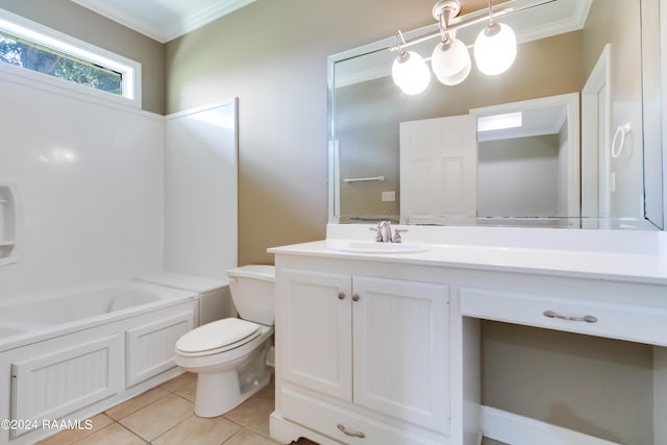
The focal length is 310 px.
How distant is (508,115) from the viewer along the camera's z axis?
1.51 m

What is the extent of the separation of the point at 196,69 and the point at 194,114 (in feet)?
1.31

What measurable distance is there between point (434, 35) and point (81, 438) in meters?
2.69

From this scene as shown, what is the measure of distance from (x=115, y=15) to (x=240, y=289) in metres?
2.49

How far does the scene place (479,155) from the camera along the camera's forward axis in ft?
5.16

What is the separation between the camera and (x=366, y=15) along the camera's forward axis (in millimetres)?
1890

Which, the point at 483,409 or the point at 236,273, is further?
the point at 236,273

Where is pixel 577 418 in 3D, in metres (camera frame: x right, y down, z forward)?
(1.05, 0.84, 1.34)

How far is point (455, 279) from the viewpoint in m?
1.10

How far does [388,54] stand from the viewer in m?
1.84

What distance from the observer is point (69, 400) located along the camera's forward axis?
62.3 inches

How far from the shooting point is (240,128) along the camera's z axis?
2.41m

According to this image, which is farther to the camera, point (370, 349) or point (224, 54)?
point (224, 54)

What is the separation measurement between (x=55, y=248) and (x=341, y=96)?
2.28m

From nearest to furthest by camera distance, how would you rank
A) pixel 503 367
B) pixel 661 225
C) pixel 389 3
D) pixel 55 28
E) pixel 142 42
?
1. pixel 661 225
2. pixel 503 367
3. pixel 389 3
4. pixel 55 28
5. pixel 142 42

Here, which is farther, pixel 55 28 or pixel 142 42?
pixel 142 42

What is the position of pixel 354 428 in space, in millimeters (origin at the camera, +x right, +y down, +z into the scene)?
(89, 860, 1291)

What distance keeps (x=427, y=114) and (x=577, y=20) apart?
718mm

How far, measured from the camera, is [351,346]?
128 centimetres

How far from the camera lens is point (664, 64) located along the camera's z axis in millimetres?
1082

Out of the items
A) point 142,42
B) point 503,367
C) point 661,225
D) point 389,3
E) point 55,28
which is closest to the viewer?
point 661,225

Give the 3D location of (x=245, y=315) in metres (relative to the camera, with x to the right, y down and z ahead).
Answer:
(-0.58, 0.61, 2.04)

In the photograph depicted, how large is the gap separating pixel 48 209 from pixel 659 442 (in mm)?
3511
